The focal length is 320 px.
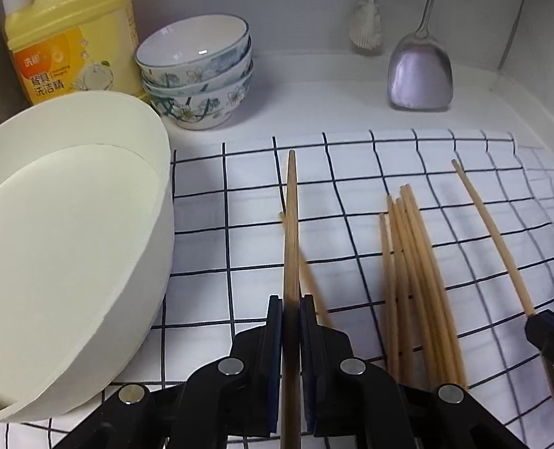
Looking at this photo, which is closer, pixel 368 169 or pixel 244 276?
pixel 244 276

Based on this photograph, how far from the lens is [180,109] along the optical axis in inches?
11.07

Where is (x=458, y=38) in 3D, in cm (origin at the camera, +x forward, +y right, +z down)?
(36.3, 27.1, -28.3)

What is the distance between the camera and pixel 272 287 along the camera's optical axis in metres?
0.218

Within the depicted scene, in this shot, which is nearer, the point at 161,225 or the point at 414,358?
the point at 161,225

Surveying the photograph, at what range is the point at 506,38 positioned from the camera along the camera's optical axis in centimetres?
36.0

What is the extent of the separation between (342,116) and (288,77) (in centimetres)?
9.9

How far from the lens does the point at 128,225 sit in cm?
22.0

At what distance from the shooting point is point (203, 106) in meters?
0.283

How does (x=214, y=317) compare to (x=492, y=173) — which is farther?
(x=492, y=173)

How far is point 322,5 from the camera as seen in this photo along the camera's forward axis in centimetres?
32.0

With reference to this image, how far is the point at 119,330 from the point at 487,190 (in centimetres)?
33.7

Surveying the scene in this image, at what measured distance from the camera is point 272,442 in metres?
0.154

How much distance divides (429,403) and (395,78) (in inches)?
13.65

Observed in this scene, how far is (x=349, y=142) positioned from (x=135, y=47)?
0.240 meters

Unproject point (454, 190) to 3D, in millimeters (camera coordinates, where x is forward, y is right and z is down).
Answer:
(275, 173, -34)

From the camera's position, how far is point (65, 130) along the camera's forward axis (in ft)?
0.864

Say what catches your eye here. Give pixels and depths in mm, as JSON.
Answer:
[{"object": "checked cloth", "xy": [207, 261], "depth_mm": 229}, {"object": "white basin", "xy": [30, 261], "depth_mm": 198}, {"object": "metal spatula", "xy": [420, 69], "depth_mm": 308}, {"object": "yellow detergent bottle", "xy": [78, 33], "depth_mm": 216}, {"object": "white brush", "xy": [366, 29], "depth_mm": 333}, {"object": "single wooden chopstick", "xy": [290, 231], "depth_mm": 164}]
